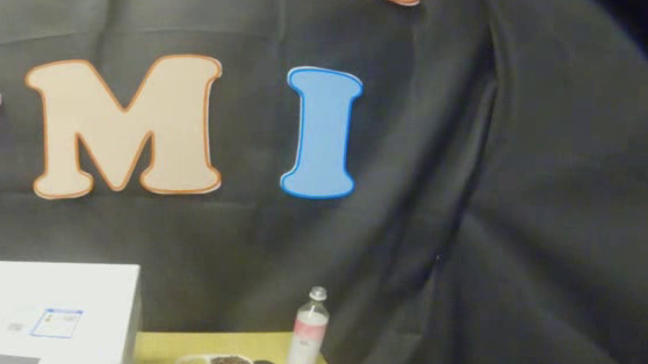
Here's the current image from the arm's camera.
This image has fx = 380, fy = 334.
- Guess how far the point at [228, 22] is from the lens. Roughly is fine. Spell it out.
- six hundred twenty-six millimetres
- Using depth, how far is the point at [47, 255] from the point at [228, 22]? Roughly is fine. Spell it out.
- six hundred twenty-eight millimetres
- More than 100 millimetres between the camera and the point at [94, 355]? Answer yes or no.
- yes
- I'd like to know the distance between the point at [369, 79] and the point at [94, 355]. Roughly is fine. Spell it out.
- seven hundred eleven millimetres
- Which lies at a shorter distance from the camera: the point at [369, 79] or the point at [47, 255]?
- the point at [47, 255]
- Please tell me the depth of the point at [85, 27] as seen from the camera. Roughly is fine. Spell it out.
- five hundred thirty-six millimetres
